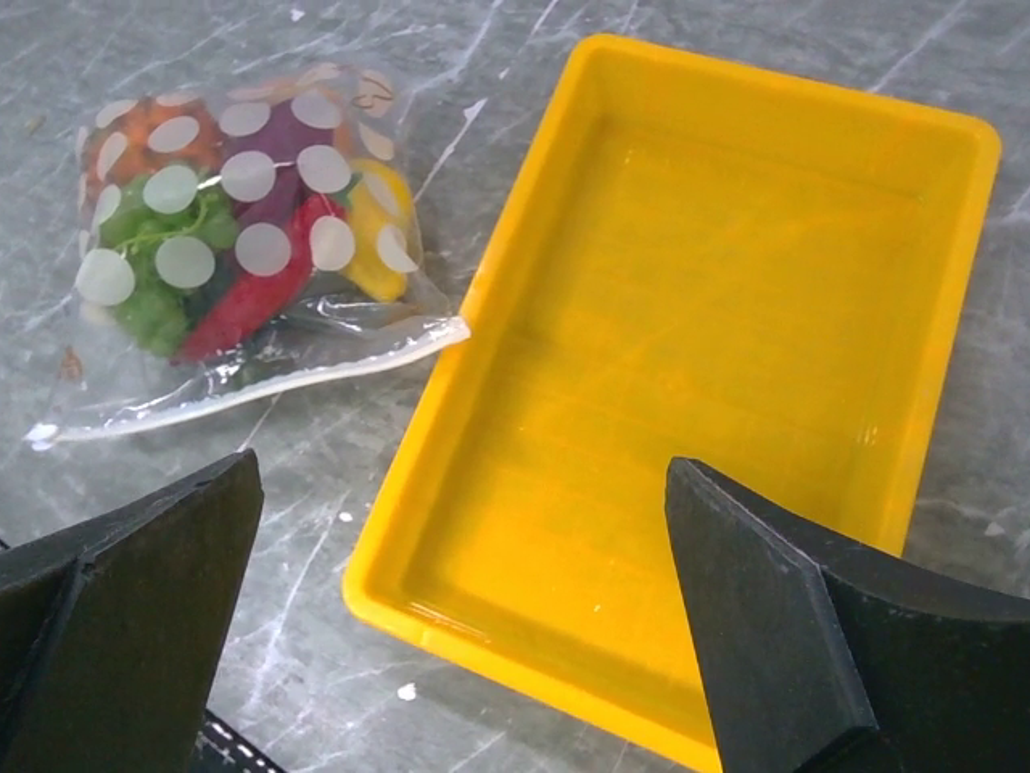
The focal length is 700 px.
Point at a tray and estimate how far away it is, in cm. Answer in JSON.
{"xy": [712, 305], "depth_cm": 43.3}
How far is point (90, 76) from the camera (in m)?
0.558
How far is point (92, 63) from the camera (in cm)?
56.2
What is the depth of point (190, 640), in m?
0.114
